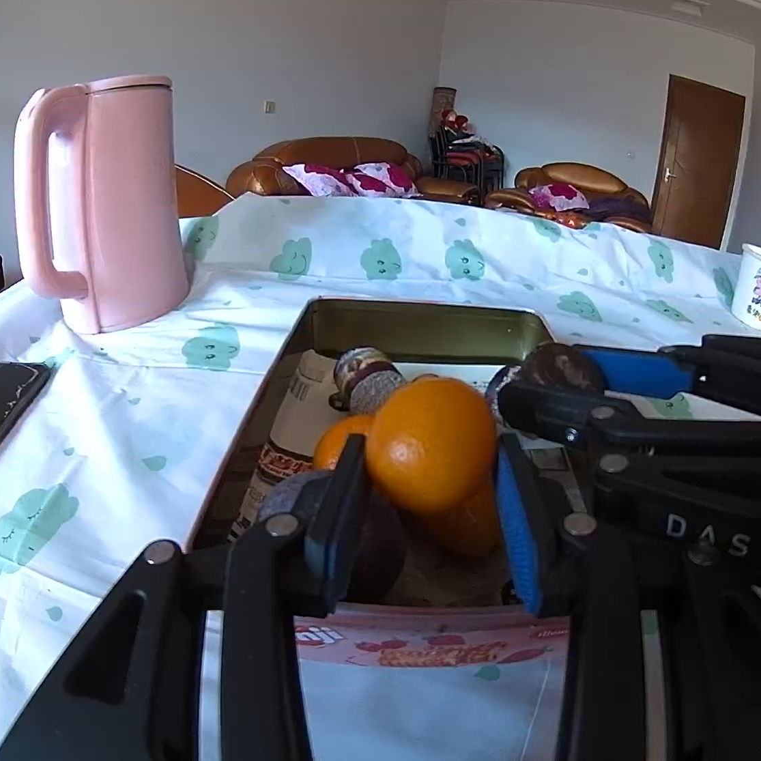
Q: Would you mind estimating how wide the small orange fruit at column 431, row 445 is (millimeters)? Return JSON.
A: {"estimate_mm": 35}
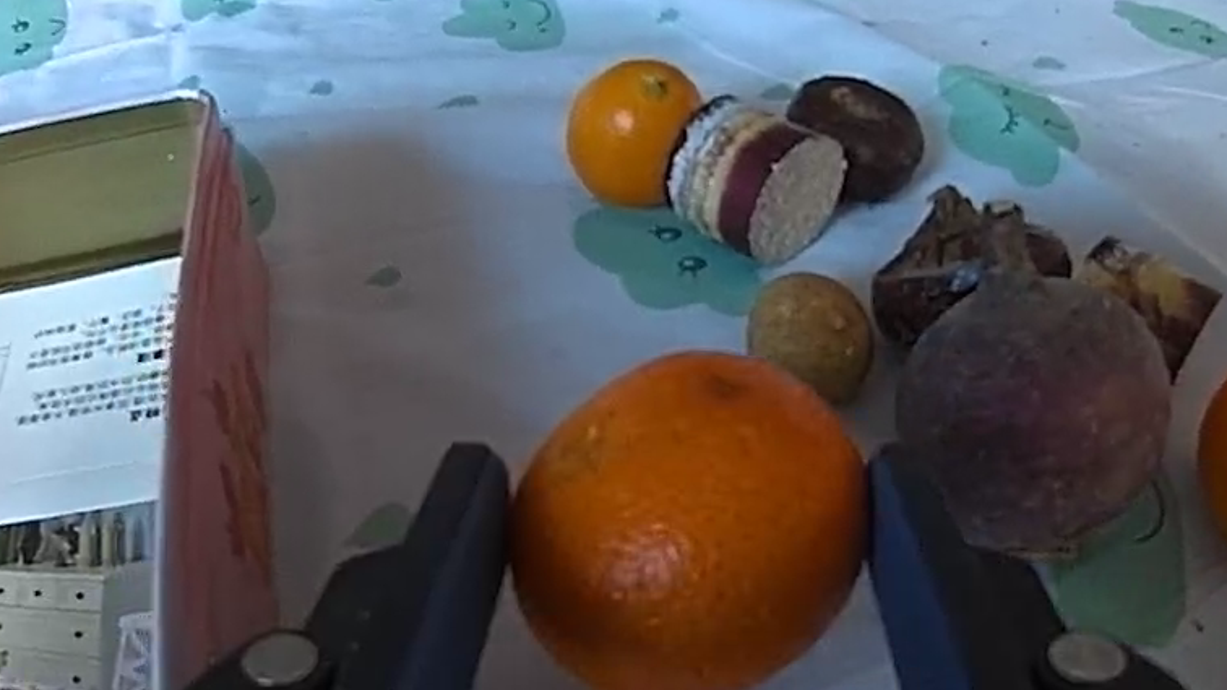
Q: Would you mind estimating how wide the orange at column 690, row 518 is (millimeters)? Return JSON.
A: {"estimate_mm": 43}
